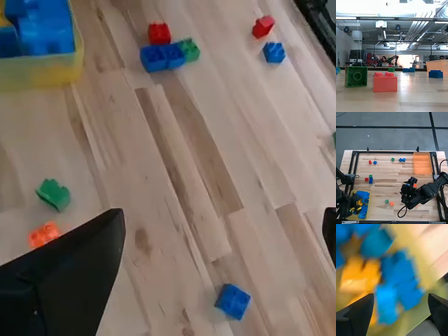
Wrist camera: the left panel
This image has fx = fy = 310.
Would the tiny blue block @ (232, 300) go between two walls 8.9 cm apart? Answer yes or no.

Yes

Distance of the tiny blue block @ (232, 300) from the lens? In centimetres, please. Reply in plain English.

About 36.9 cm from the camera.

